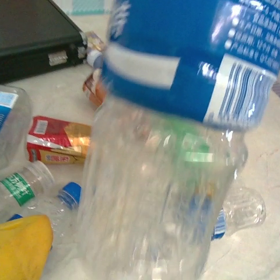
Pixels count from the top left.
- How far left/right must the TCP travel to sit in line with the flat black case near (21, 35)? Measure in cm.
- Left 23.6 cm
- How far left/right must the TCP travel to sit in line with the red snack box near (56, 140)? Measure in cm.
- Left 13.9 cm
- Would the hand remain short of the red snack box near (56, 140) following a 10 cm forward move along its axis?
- Yep
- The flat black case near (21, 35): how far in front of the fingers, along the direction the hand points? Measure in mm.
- 348 mm
